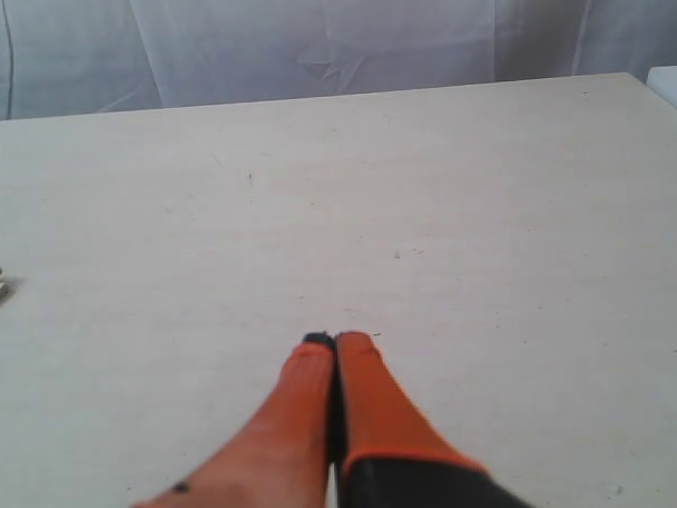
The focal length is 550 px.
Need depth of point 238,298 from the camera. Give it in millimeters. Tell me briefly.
The scene depth at point 238,298 is 394 mm.
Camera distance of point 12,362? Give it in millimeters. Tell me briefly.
The camera is separated from point 12,362 by 362 mm.
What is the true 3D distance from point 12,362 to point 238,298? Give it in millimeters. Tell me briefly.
Straight-line distance, point 12,362 to point 238,298: 148 mm.
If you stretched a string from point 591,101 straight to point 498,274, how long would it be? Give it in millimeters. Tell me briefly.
The Euclidean distance from point 591,101 to point 498,274 measures 322 mm.
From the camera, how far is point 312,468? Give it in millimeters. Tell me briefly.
From the lens, point 312,468 is about 70 mm away.
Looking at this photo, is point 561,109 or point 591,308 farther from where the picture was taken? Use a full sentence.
Between point 561,109 and point 591,308, the more distant from the lens is point 561,109.
